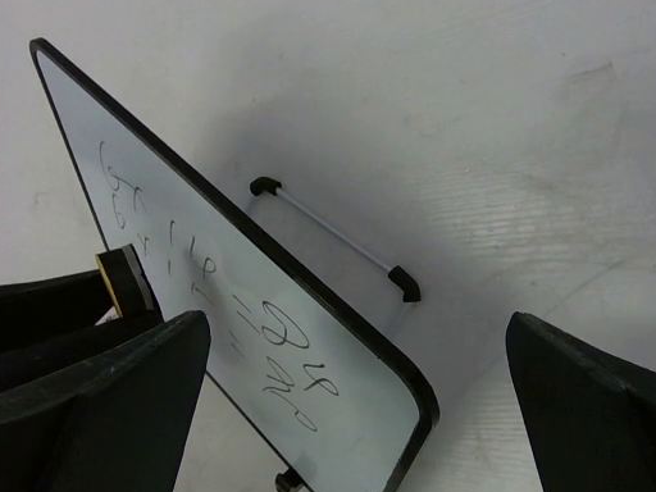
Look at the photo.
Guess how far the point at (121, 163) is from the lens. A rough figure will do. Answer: About 0.28 m.
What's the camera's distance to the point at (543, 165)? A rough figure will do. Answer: Maybe 0.28 m.
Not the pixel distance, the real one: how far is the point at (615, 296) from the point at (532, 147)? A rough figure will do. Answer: Close to 0.09 m.
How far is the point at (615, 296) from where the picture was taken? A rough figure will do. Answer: I'd estimate 0.26 m.
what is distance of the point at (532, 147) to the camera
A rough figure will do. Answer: Approximately 0.28 m.
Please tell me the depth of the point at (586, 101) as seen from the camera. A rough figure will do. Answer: 0.27 m or so.
